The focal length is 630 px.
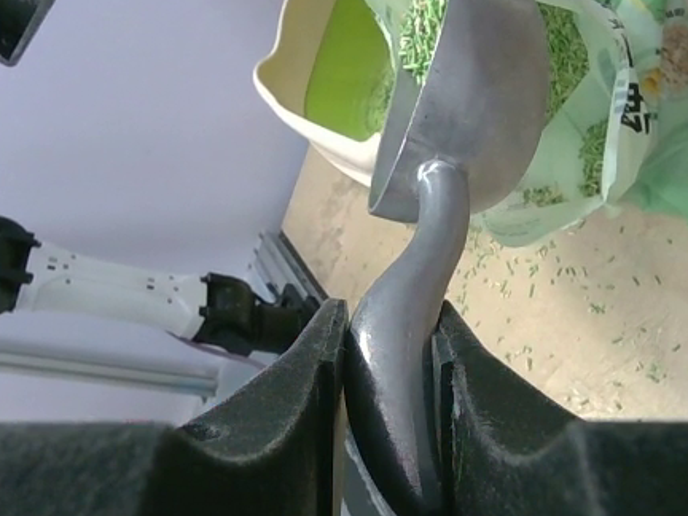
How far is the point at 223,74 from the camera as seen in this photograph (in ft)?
3.224

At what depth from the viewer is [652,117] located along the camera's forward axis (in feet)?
1.092

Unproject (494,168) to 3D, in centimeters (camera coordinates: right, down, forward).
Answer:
(4.2, -2.5, 17.1)

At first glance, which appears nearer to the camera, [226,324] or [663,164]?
[663,164]

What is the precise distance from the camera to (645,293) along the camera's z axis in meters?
0.388

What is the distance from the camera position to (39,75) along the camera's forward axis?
2.969 feet

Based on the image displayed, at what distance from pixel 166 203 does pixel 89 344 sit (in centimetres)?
27.4

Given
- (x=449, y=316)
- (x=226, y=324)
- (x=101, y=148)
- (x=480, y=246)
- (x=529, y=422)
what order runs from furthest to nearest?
(x=101, y=148)
(x=226, y=324)
(x=480, y=246)
(x=449, y=316)
(x=529, y=422)

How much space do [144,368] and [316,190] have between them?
45.9 centimetres

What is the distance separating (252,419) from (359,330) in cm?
4.5

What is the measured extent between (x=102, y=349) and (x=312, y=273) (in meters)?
0.430

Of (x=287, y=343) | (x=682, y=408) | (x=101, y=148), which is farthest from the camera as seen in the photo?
(x=101, y=148)

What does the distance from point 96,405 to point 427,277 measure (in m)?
1.099

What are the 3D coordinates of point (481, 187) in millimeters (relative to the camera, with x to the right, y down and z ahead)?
(38, -20, 172)

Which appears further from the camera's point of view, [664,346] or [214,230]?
[214,230]

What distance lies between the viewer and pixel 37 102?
91.7cm

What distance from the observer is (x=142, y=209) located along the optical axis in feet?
3.353

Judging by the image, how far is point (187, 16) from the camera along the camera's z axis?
0.936 metres

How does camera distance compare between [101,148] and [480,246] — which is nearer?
[480,246]

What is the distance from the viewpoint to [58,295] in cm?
69.8

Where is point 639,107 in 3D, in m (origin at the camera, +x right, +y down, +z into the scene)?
(0.155, -0.079, 0.315)

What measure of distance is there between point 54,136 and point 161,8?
24.3 cm

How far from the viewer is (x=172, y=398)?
1.141 m
